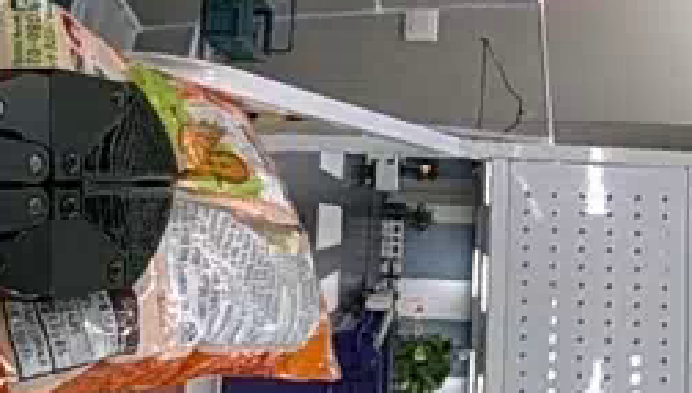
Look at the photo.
How far from the camera would you say point 547,347 is? approximately 0.53 m
How far from the camera would you say point 660,89 is? approximately 2.10 m
How far from the camera would you say point 503,48 is? approximately 2.17 m
How far from the camera would you say point 487,67 is? approximately 2.17 m
How far from the camera would you say point 394,12 is? approximately 2.19 m
How far from the camera would you say point 336,344 is? approximately 1.19 m
